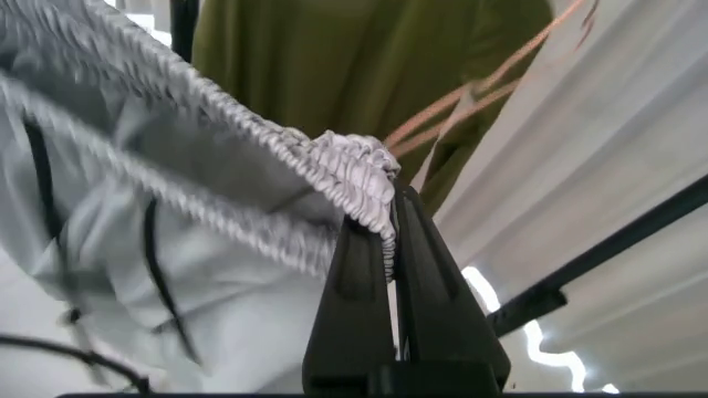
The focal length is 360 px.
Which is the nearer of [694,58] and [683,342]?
[694,58]

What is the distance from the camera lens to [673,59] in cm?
75.7

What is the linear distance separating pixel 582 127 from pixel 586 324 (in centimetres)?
69.2

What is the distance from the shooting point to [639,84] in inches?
31.81

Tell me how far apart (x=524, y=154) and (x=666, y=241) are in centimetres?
42.7

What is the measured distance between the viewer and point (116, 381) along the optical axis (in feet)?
2.746

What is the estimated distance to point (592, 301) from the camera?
1.134m

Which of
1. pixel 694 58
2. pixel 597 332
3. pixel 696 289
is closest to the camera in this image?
pixel 694 58

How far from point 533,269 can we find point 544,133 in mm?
486

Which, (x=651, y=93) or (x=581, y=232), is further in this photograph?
(x=581, y=232)

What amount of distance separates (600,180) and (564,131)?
6.70 inches

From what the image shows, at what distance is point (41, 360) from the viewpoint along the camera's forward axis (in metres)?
0.819

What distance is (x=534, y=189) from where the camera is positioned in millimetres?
1065

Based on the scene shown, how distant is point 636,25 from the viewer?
2.511 ft

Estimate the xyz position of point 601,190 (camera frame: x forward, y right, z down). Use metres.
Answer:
(0.966, 0.694, -0.021)

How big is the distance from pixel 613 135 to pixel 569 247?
374 mm

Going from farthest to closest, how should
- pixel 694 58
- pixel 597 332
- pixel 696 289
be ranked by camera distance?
pixel 597 332 > pixel 696 289 > pixel 694 58

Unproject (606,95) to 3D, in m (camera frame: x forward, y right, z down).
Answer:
(0.853, 0.628, -0.250)

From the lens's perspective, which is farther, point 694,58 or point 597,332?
point 597,332

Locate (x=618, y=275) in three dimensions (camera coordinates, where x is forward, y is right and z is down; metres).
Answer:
(1.046, 0.807, 0.233)

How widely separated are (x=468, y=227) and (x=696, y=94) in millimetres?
684

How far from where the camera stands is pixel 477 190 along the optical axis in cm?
117.8

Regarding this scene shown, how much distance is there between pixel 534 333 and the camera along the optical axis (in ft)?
4.269
